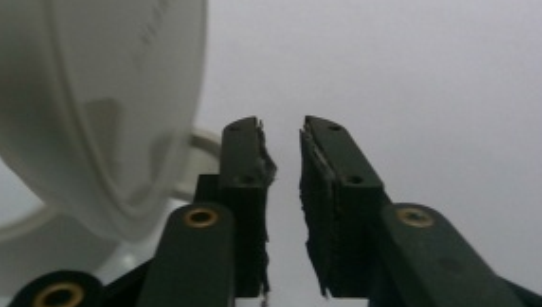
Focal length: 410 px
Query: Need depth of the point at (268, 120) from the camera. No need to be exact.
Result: The depth is 0.24 m.
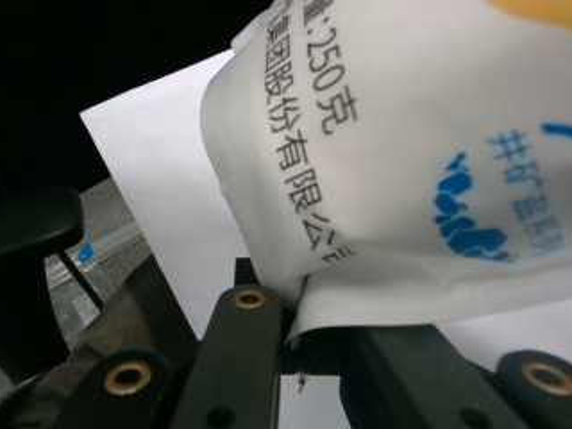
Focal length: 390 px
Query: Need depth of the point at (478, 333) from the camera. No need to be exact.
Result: The depth is 0.15 m.
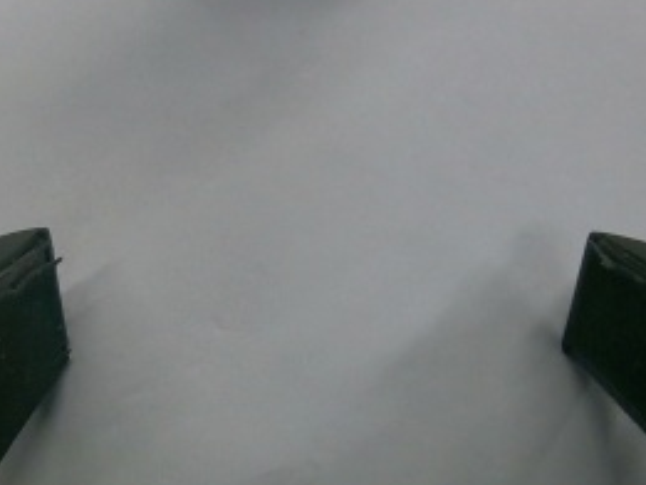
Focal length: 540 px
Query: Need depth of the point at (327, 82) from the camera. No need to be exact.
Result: The depth is 0.13 m.
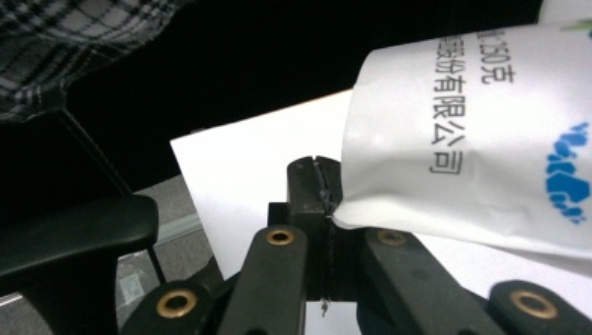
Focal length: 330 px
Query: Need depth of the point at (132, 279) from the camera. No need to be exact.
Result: The depth is 1.08 m.
